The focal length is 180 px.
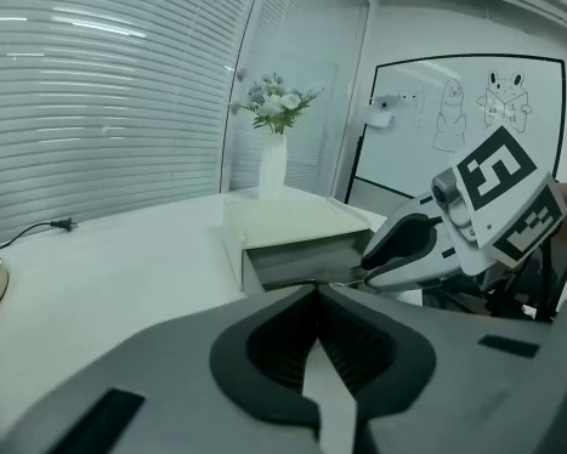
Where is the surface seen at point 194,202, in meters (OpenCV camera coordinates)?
(-0.253, -0.065, 0.507)

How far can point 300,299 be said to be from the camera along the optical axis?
0.101m

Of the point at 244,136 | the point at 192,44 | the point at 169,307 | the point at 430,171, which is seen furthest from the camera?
the point at 430,171

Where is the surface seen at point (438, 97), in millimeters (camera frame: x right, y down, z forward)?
(850, -701, 634)

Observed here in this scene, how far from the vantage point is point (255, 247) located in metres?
0.236

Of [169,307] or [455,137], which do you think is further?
[455,137]

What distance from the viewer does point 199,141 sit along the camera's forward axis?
488mm

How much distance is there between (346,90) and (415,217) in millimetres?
1374

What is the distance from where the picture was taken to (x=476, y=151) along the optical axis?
0.089 metres

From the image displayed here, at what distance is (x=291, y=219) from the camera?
1.026 feet

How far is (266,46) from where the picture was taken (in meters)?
0.466

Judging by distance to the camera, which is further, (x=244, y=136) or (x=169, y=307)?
(x=244, y=136)

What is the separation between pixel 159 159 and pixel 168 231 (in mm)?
205

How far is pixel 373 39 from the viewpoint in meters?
0.960

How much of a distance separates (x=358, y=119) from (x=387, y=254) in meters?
1.410

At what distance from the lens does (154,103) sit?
34.6cm

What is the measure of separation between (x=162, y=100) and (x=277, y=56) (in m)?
0.464

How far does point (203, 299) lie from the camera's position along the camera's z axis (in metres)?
0.238

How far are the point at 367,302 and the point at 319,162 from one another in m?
1.176

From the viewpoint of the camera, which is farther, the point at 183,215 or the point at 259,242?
the point at 183,215

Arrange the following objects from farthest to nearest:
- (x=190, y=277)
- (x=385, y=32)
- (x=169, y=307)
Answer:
(x=385, y=32) > (x=190, y=277) > (x=169, y=307)

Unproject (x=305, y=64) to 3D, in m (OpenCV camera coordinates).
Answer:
(0.075, -0.745, 0.648)

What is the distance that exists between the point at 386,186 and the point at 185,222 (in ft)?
3.833
